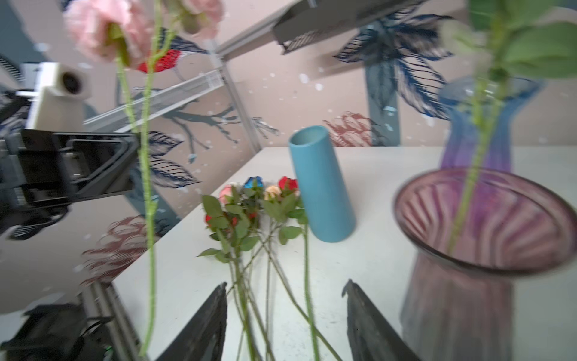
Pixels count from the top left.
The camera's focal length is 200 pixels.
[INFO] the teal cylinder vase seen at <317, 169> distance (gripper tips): 0.253 meters
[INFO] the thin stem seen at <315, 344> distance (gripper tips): 0.273 meters
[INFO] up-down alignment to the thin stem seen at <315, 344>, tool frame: down: 0.251 meters
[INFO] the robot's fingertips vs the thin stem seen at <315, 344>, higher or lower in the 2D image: higher
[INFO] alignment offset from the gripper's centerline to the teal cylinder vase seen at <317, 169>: right: 0.053 meters and down: 0.053 meters
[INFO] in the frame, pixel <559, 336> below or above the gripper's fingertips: below
